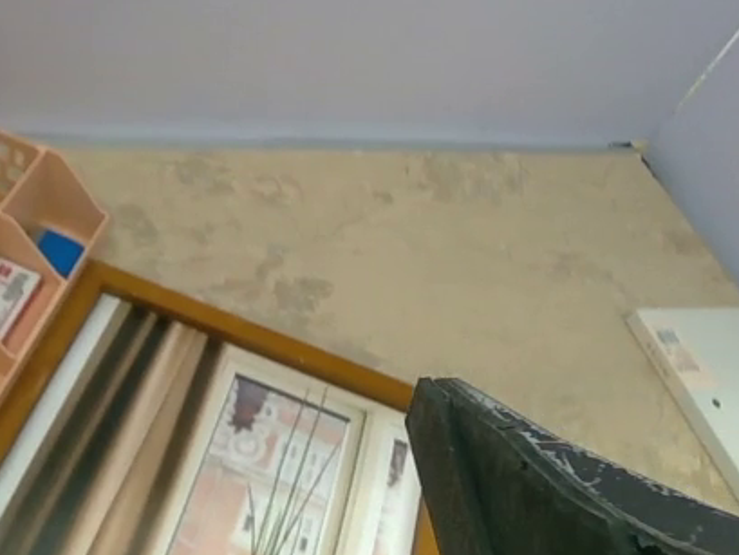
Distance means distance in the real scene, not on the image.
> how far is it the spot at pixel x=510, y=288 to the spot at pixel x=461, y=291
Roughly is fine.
About 2 inches.
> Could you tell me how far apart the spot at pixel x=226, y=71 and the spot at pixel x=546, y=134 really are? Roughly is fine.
About 18 inches.
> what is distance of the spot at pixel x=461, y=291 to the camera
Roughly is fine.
About 31 inches.
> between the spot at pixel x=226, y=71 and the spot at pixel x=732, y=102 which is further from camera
The spot at pixel x=732, y=102.
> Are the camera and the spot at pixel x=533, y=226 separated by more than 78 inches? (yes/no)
No.
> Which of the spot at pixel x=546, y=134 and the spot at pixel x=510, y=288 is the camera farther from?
The spot at pixel x=546, y=134.
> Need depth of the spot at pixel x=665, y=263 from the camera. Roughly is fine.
About 37 inches.
